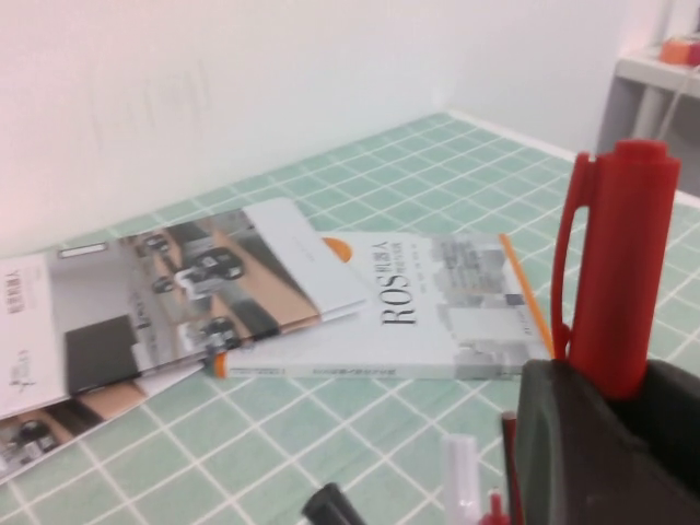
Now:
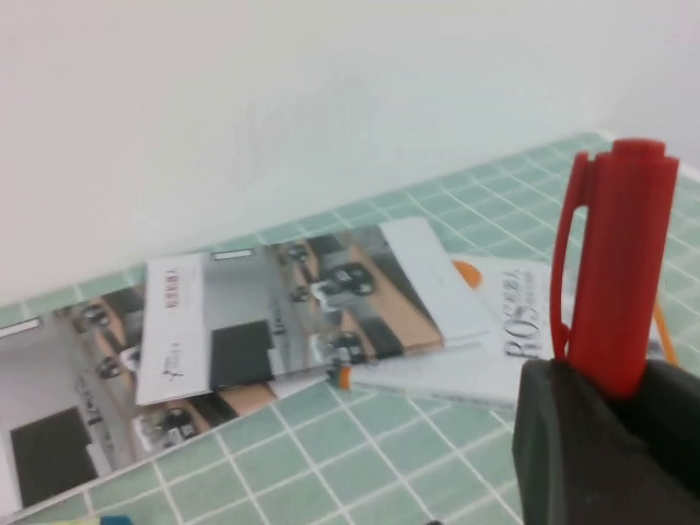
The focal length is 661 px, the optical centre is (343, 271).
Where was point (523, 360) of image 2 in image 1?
[400, 326]
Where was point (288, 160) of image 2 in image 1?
[137, 144]
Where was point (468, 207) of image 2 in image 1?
[332, 186]
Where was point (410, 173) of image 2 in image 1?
[270, 154]
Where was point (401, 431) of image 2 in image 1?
[286, 411]
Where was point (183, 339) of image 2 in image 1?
[32, 345]
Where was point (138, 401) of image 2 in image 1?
out of view
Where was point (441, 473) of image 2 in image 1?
[330, 447]
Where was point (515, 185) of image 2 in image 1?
[375, 163]
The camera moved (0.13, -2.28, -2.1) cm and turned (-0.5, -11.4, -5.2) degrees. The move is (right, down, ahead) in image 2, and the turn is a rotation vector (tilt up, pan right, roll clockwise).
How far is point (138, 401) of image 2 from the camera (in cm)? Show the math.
Same point in image 1: out of view, so can't triangulate
Estimated depth ≈ 51.5 cm
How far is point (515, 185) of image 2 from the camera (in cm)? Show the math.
Same point in image 1: (375, 163)
Lens distortion: small
With the camera's turn undone = (375, 163) rotated by (0.5, 11.4, 5.2) degrees = (520, 163)
Parallax in y = 163 − 185 = -22 px
Pixels from centre = 163 − 271 = -108 px
Depth = (focal length × move down − pixels from centre × move ahead) ÷ parallax = (661 × (-2.28) − (-108) × (-2.1)) ÷ (-22) = (-1507.08 − 226.8) ÷ (-22) = -1733.88 ÷ (-22) = 78.8 cm
